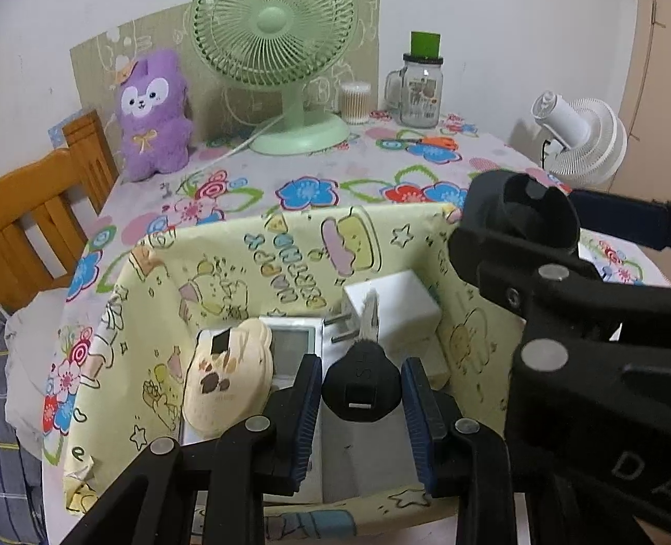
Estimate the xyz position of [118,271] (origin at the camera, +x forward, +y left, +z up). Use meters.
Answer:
(0.301, 0.247, 0.003)

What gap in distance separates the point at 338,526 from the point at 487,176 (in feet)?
0.463

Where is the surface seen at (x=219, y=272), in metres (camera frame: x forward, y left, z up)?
(0.190, 0.073, 0.000)

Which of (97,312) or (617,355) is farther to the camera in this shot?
(97,312)

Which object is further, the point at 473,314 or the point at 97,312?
the point at 97,312

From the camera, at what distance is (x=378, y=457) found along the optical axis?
0.162 meters

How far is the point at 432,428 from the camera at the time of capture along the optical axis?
72mm

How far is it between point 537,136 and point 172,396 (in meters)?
1.100

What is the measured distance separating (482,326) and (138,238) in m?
0.381

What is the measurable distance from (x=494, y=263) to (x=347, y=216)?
0.107 m

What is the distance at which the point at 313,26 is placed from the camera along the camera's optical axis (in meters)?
0.308

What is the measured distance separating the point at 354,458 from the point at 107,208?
498 mm

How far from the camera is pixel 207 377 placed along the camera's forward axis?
0.601ft

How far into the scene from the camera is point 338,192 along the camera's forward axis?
1.225ft

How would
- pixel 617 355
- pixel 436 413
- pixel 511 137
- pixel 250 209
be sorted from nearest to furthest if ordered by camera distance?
pixel 617 355
pixel 436 413
pixel 250 209
pixel 511 137

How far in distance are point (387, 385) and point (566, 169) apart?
0.854 metres

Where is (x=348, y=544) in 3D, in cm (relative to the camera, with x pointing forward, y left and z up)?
(13.0, -0.4, -15.1)

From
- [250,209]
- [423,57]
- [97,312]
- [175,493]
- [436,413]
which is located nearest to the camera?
[175,493]

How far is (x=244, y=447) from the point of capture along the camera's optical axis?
0.066m

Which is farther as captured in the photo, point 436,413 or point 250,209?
point 250,209

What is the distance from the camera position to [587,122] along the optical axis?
0.582 meters

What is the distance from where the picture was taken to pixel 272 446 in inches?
2.80

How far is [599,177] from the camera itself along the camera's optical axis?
57.8 centimetres
